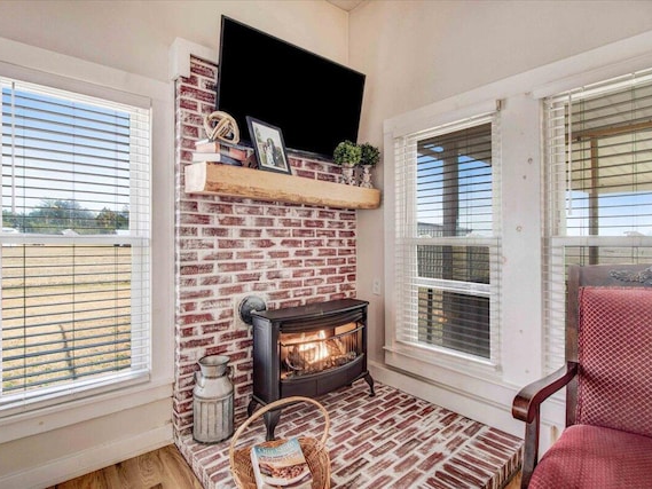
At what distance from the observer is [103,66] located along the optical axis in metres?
1.89

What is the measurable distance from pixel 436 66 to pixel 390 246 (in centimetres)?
128

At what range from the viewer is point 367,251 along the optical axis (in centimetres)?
296

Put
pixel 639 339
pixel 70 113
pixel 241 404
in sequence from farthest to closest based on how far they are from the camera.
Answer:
pixel 241 404
pixel 70 113
pixel 639 339

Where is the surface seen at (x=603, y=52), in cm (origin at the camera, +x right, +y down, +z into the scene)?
(135, -94, 181)

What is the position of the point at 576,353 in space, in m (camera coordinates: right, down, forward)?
(1.10, 0.48, 1.62)

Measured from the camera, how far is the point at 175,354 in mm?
2124

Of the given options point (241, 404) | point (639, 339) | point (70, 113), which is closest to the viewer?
point (639, 339)

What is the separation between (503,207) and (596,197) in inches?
16.9

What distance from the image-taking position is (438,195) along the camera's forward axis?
2.52m

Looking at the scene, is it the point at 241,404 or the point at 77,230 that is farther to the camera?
the point at 241,404

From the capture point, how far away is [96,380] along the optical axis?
6.27 ft

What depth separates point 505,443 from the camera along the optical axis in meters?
2.01

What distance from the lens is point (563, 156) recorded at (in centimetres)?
197

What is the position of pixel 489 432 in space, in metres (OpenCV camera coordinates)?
(0.95, 1.10, 2.13)

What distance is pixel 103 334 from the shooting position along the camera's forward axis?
194cm

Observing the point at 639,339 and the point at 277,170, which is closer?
the point at 639,339

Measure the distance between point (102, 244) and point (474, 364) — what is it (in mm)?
2307

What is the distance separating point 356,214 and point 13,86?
229 centimetres

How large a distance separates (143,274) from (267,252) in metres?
0.78

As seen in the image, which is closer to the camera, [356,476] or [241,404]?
[356,476]

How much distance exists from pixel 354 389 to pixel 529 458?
1.49 m

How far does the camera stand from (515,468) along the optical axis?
1933 mm
